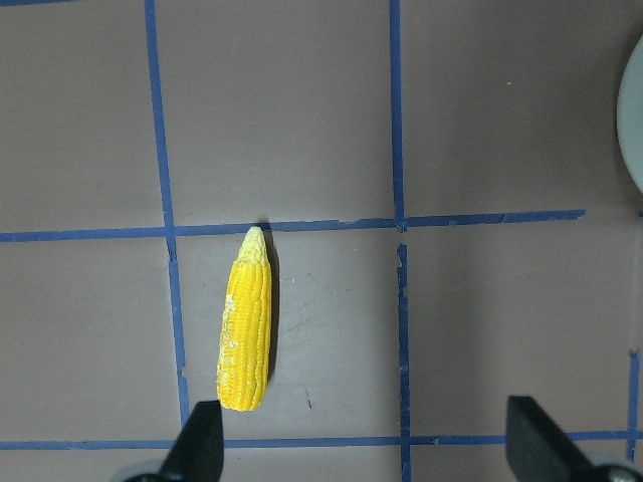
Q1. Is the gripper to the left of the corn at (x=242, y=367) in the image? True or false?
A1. false

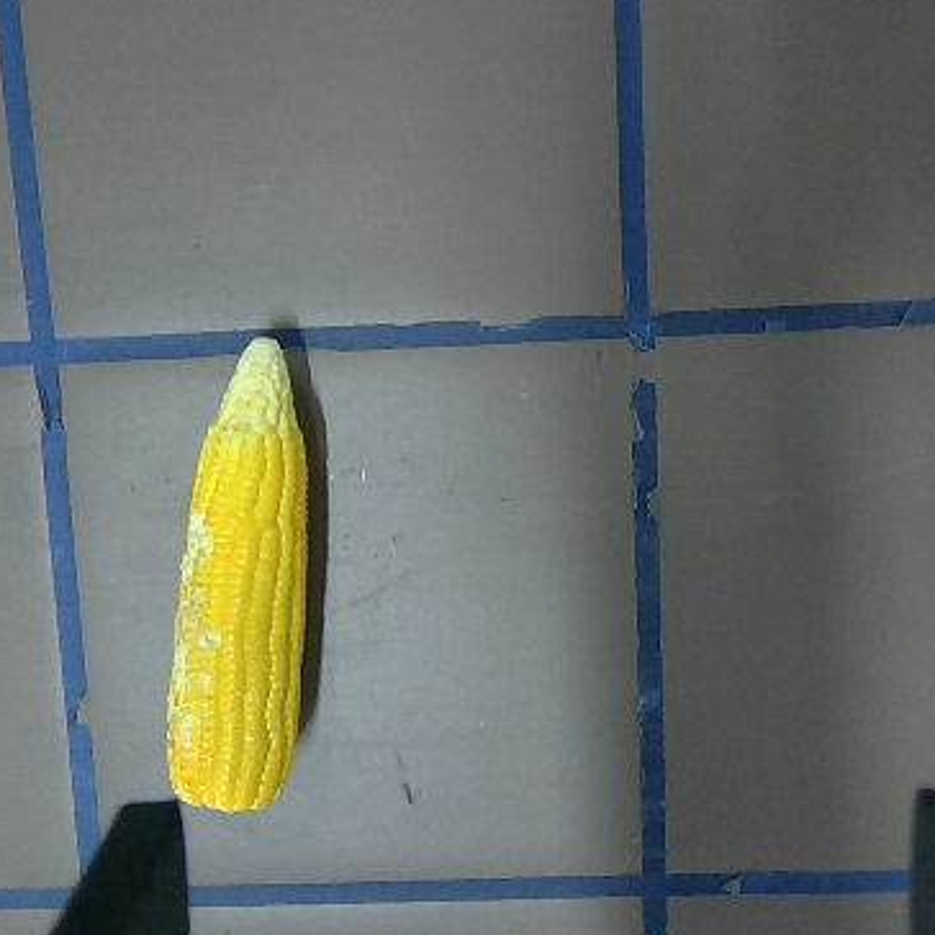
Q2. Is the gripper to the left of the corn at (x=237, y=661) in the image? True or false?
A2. false

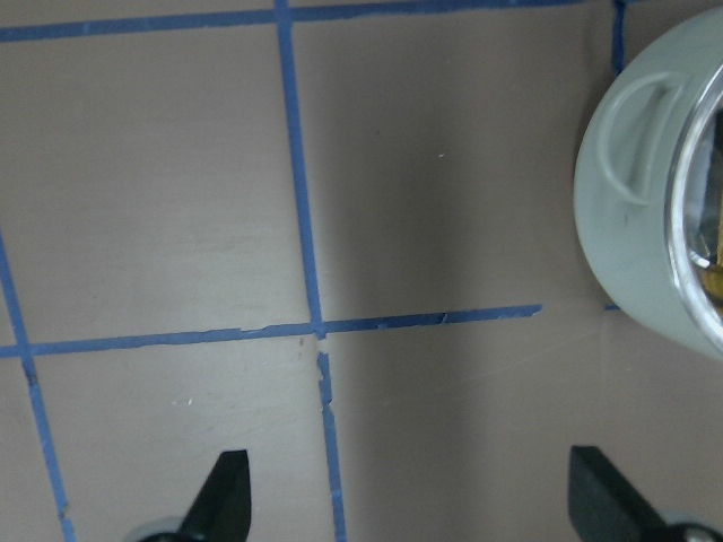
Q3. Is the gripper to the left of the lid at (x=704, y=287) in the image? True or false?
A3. true

